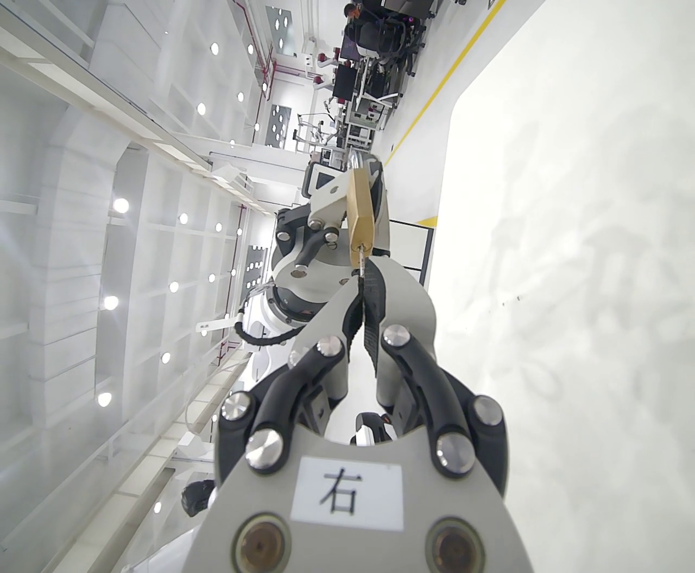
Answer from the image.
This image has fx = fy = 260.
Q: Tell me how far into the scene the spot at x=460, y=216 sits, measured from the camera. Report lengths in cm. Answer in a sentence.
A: From the lens, the spot at x=460, y=216 is about 40.5 cm away.
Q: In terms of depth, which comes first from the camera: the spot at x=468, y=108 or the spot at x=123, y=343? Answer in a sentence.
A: Depth-wise, of the spot at x=468, y=108 and the spot at x=123, y=343, the nearer is the spot at x=468, y=108.
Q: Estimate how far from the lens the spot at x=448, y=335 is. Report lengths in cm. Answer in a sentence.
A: Looking through the camera, the spot at x=448, y=335 is about 40.1 cm away.
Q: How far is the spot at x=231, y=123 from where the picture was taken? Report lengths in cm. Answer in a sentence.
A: The estimated depth of the spot at x=231, y=123 from the camera is 585.4 cm.
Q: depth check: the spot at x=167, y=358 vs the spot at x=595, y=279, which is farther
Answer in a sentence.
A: Of the spot at x=167, y=358 and the spot at x=595, y=279, the one with the larger depth is the spot at x=167, y=358.
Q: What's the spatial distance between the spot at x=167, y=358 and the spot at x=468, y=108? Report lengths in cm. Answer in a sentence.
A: The real-world distance between the spot at x=167, y=358 and the spot at x=468, y=108 is approximately 650.8 cm.
